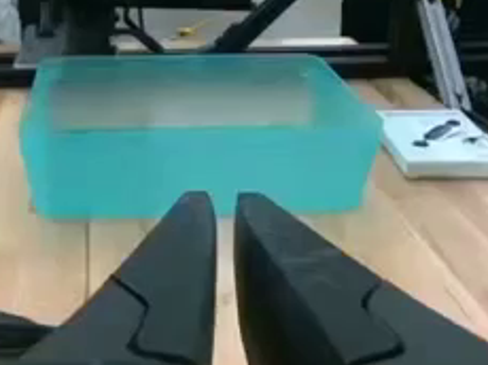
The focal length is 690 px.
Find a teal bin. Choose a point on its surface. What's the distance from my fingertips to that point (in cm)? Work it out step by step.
Where the fingertips would meet: pixel (225, 225), depth ≈ 11.0 cm
Teal bin: pixel (189, 147), depth ≈ 59.5 cm
Forward = object depth − fingertip depth = 59.5 − 11.0 = 48.5 cm
Right of the fingertips ≈ 1.4 cm
Down from the fingertips ≈ 1.8 cm
Straight-line distance = √(forward² + right² + down²) = √(48.5² + 1.4² + 1.8²) = 48.6 cm
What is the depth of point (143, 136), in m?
0.590
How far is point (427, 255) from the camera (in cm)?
56.7
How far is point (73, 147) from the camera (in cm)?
59.3
